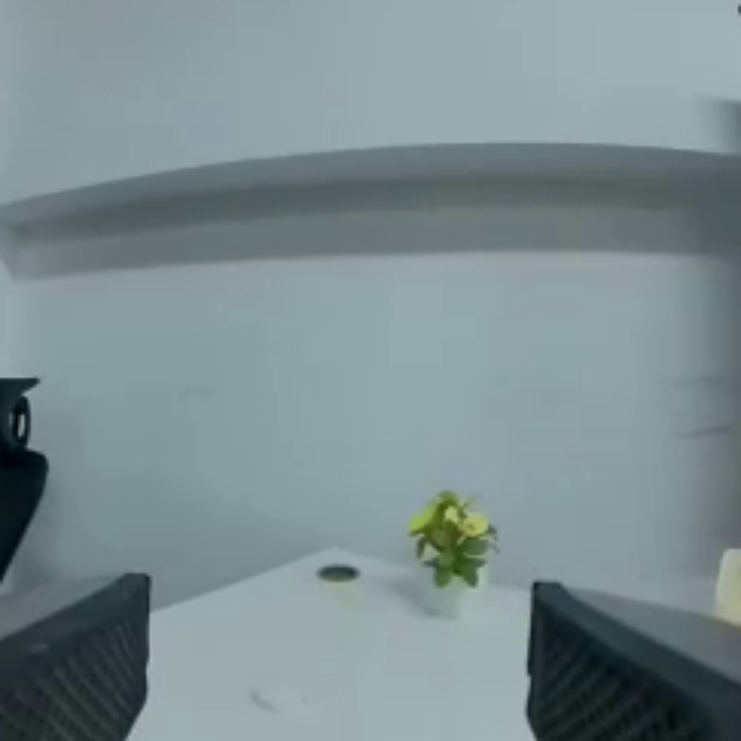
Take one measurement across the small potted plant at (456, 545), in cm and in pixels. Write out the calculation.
True span ≈ 12.6 cm
Opposite edges: (442, 495), (469, 592)
Span in pixels = √((469 − 442)² + (592 − 495)²) = 101 px
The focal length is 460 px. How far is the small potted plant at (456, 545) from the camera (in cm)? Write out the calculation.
Distance from the camera = focal length × true span ÷ span in pixels = 460 × 12.6 ÷ 101 = 57.4 cm
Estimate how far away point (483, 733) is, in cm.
31.4
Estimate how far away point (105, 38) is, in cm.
92.9
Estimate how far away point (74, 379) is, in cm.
103.0
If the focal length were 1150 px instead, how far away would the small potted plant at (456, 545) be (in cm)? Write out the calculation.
Distance from the camera = focal length × true span ÷ span in pixels = 1150 × 12.6 ÷ 101 = 143.5 cm
